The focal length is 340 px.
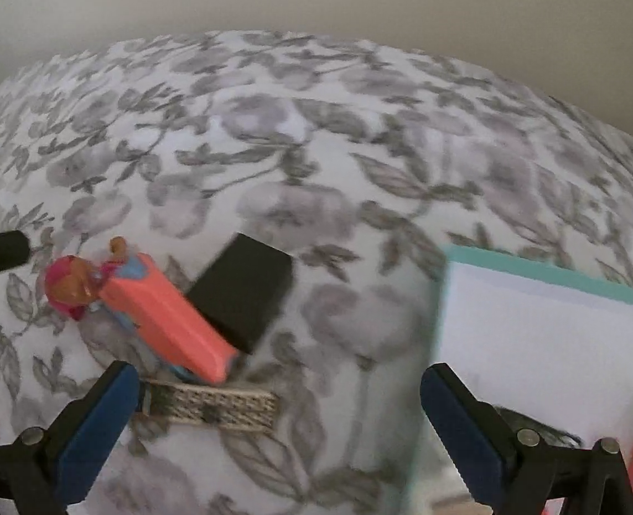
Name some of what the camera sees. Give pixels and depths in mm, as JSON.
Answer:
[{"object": "black box", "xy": [245, 297], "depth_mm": 161}, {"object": "coral dispenser", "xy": [171, 323], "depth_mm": 136}, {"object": "patterned bar", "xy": [212, 407], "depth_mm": 146}, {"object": "teal-rimmed white tray", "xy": [548, 278], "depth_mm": 172}]

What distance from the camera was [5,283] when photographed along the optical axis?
0.191 m

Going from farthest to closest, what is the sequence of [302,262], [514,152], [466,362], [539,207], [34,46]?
[34,46] → [514,152] → [539,207] → [302,262] → [466,362]

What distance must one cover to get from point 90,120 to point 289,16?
0.285 meters

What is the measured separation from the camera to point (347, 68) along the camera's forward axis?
316 mm

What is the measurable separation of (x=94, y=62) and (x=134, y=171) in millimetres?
335

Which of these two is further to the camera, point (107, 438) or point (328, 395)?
point (328, 395)

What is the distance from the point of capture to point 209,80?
31.4 cm

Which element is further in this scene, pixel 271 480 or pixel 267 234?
pixel 267 234

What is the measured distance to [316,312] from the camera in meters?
0.187

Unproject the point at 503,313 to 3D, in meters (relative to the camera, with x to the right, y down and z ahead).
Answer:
(0.113, 0.033, 0.181)

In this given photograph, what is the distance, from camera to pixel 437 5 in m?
0.312

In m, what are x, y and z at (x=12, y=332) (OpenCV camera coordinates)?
(-0.221, 0.055, 0.171)

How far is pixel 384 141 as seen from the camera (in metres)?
0.253

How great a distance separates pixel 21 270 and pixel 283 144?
0.785ft

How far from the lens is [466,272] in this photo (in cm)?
18.4

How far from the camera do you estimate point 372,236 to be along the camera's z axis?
211 mm

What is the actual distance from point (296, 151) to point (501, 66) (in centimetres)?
32.1
